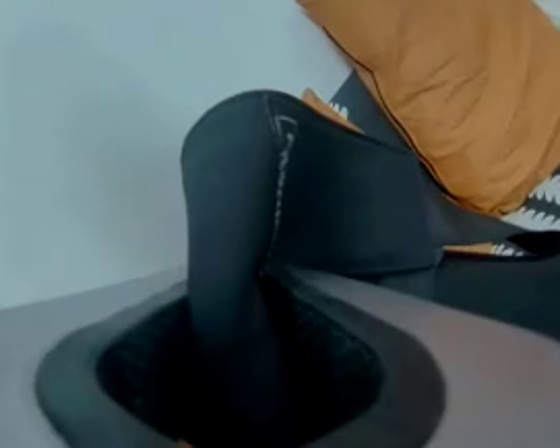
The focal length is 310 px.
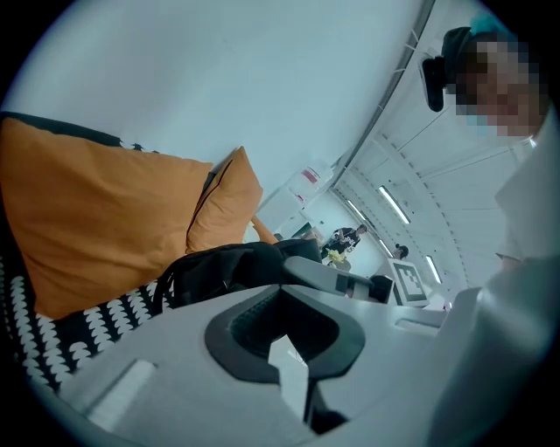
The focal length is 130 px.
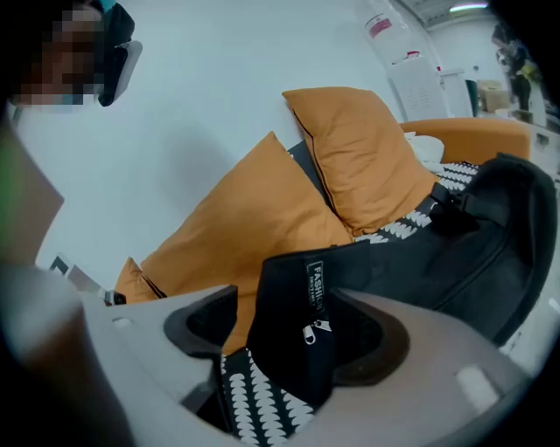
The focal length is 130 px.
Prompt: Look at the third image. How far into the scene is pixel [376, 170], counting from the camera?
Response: 0.298m

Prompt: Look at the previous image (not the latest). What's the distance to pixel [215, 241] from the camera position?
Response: 0.569m

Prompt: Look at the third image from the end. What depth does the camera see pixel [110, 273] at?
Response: 0.600m

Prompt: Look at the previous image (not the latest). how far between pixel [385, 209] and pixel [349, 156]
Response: 2.070m

